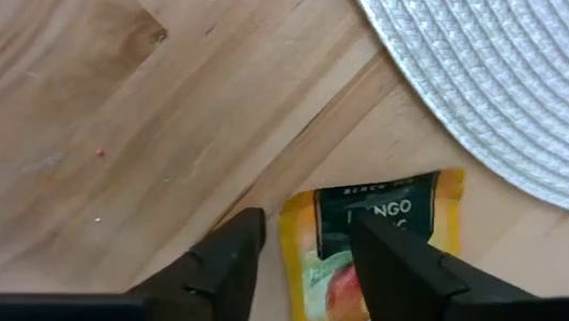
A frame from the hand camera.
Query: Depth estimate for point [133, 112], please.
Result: 2.9 in
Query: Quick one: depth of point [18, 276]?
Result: 3.0 in
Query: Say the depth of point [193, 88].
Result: 2.9 in
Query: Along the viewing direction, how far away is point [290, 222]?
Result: 3.4 in
